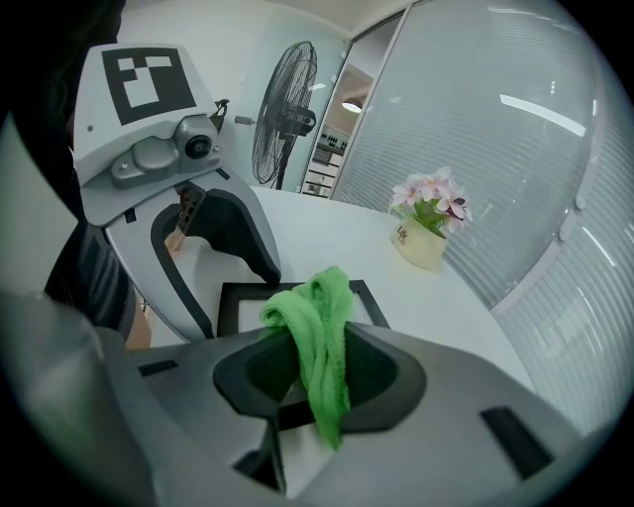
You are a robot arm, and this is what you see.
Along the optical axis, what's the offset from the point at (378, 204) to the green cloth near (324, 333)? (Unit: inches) -24.9in
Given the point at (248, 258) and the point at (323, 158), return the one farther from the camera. the point at (323, 158)
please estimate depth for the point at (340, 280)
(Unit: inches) 3.7in
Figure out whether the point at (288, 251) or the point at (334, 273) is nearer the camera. the point at (334, 273)
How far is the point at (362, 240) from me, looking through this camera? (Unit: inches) 11.4in
